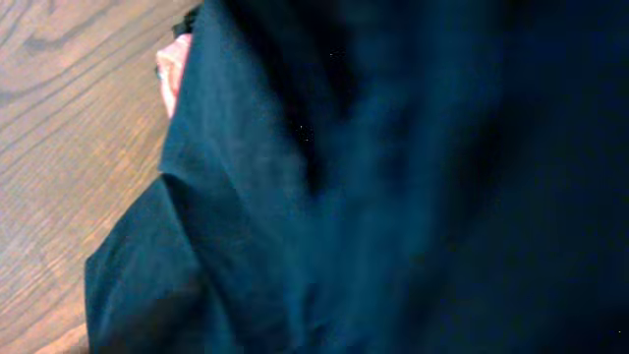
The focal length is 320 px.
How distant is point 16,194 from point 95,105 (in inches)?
5.57

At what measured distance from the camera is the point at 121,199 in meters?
0.33

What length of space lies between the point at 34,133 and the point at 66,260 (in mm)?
141

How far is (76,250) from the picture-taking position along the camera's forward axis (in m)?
0.34

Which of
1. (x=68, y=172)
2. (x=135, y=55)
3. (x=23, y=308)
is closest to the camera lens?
(x=135, y=55)

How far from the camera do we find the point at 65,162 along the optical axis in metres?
0.34

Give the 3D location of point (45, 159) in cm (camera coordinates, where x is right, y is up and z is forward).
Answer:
(-28.5, 1.7, 33.9)

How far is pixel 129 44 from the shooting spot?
1.024ft

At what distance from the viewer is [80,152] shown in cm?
33.2

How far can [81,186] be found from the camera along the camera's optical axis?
1.100 feet

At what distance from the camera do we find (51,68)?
0.33 meters

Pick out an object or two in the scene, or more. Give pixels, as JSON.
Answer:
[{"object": "pink scrap", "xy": [175, 63]}]

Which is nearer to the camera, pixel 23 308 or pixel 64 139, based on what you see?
pixel 64 139

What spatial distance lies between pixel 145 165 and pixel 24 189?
15.2cm

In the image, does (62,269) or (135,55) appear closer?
(135,55)

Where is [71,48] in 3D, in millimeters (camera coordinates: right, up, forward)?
(-245, 129, 322)

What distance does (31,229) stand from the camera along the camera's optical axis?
0.35m

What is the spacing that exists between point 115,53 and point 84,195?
15.1cm
